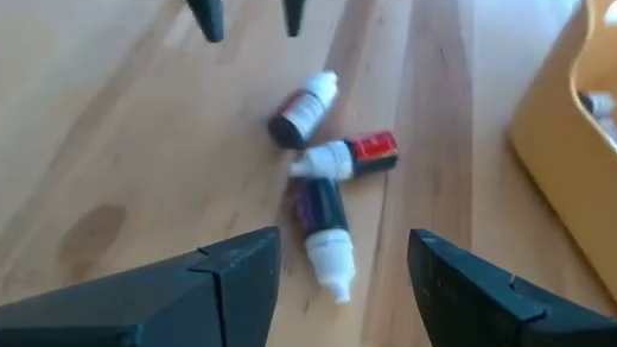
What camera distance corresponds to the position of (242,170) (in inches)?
6.83

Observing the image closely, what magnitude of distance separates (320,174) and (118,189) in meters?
0.085

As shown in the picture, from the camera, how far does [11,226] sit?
14.5cm

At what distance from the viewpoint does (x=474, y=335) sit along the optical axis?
70mm

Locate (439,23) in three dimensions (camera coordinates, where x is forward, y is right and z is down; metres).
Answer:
(0.255, 0.087, -0.100)

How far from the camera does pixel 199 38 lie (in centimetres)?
21.3

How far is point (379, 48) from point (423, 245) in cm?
16.9

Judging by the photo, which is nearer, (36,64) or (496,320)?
(496,320)

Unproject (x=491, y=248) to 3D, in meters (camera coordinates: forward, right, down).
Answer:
(0.172, 0.083, 0.034)

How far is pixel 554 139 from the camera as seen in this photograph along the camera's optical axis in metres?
0.170

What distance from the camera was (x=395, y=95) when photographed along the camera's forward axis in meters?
0.213

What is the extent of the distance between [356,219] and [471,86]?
0.119 metres

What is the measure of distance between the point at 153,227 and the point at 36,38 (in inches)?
4.92

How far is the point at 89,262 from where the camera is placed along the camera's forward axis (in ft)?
0.469

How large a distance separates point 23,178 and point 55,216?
2.3cm

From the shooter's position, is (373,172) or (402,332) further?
(373,172)

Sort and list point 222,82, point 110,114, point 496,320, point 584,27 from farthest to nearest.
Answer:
point 222,82 > point 110,114 > point 584,27 > point 496,320

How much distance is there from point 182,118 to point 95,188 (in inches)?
1.94

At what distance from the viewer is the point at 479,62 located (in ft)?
0.789

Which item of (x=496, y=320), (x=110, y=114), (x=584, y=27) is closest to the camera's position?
(x=496, y=320)

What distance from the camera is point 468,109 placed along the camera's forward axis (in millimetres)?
217

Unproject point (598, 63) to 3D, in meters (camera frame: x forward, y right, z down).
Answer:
(0.208, 0.160, -0.061)
